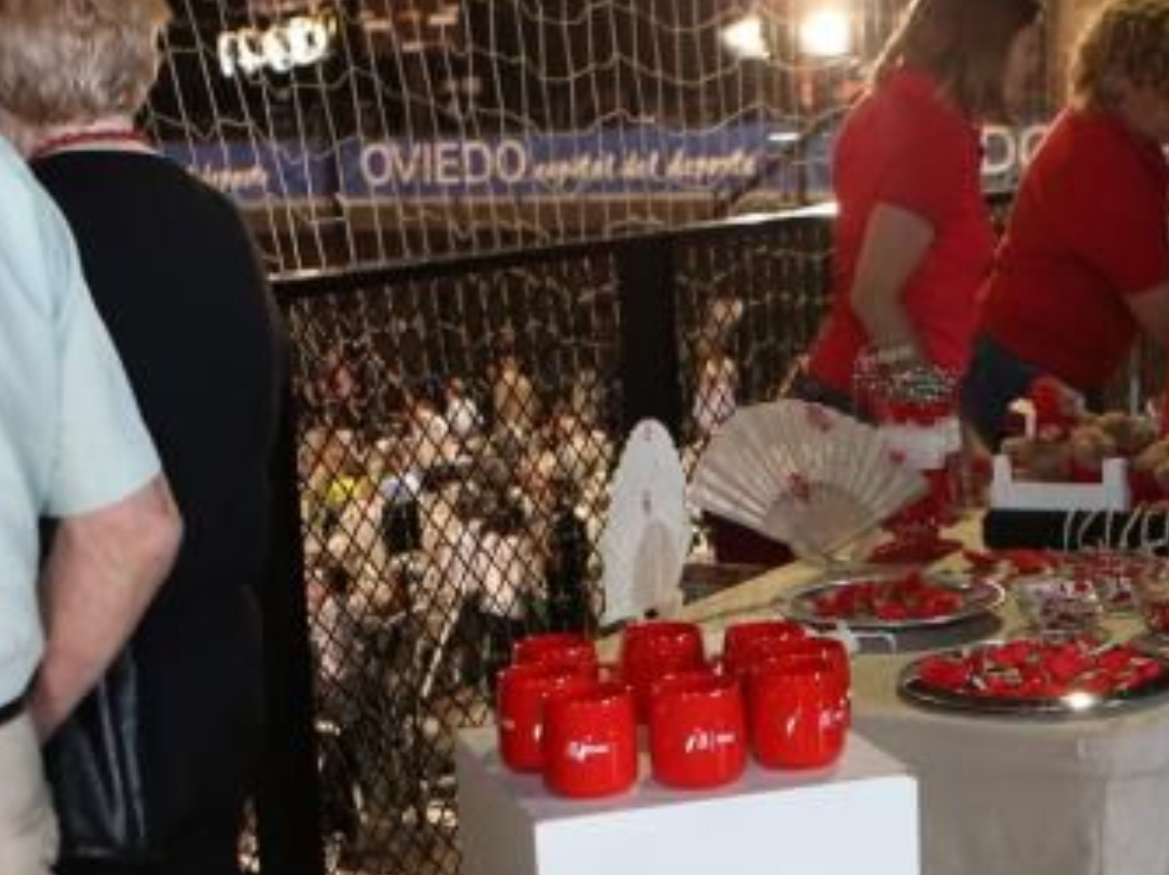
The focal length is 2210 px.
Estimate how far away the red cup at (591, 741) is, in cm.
176.1
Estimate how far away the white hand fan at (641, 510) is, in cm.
227.7
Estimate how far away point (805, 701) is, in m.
1.825
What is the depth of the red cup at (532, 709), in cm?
183.9
